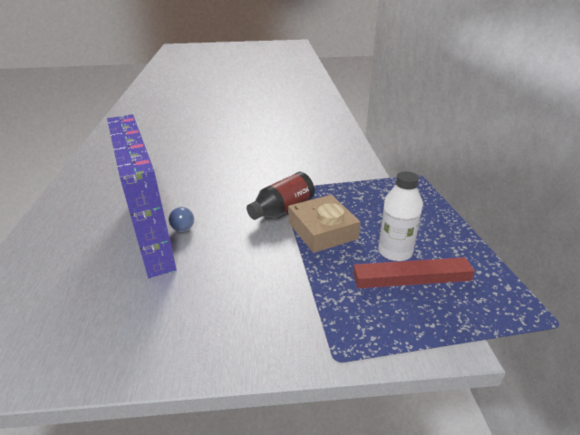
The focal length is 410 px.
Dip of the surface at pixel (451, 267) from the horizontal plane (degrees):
1
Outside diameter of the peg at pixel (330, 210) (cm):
4.2
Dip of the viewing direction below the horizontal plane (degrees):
34
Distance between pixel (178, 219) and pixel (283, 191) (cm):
18.2
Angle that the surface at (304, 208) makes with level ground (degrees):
0
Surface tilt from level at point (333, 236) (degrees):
90
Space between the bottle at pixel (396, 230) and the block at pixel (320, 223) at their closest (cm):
3.5
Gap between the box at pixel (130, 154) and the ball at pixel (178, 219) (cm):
1.1
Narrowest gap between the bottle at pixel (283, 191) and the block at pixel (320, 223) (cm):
0.8
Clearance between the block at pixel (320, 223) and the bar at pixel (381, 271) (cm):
6.9
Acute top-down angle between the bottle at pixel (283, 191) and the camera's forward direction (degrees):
47
